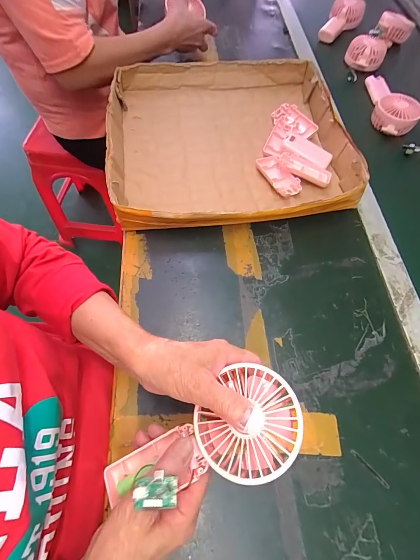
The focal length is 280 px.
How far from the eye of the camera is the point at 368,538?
29.9cm

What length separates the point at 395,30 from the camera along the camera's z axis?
27.06 inches

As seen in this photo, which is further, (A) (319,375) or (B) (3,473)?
(A) (319,375)

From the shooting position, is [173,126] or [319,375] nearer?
[319,375]

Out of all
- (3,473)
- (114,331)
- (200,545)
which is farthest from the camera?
(200,545)

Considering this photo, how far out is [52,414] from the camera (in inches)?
9.11

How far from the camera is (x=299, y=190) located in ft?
1.584

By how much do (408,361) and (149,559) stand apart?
14.61 inches

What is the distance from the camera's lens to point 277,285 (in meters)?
0.425

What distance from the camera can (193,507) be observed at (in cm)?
22.8

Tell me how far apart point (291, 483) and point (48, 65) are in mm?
766

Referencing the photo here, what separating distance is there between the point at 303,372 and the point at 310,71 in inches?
22.55

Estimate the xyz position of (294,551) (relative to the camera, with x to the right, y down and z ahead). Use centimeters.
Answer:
(8.7, 28.0, 29.0)

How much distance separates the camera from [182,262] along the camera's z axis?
0.433 meters

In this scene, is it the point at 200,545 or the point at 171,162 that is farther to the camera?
the point at 171,162

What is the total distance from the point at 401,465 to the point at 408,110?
0.619 metres

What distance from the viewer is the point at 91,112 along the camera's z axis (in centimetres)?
69.9

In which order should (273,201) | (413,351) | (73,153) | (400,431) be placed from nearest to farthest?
(400,431)
(413,351)
(273,201)
(73,153)

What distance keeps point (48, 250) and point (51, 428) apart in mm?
177

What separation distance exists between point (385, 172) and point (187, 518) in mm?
661

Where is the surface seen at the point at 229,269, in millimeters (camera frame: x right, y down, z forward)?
(30, -16, 433)

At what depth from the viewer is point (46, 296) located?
0.286 m

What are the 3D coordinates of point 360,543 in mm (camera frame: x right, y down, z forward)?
(159, 278, 297)
